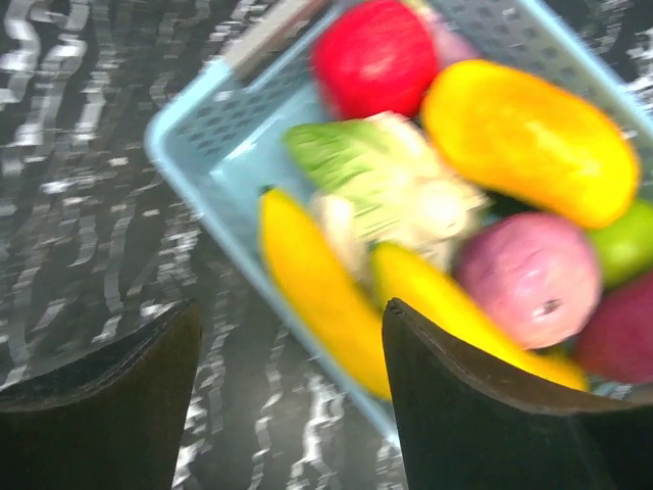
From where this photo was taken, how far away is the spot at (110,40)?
The spot at (110,40) is at a depth of 0.338 m.
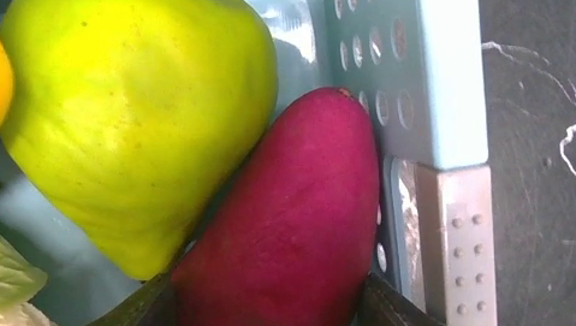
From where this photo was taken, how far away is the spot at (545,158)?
The spot at (545,158) is at a depth of 0.193 m.
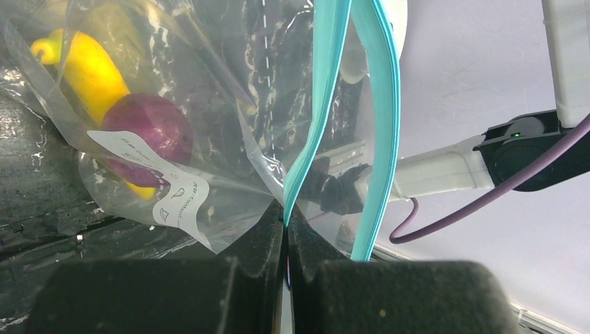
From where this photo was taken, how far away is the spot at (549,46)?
The spot at (549,46) is at a depth of 0.290 m.
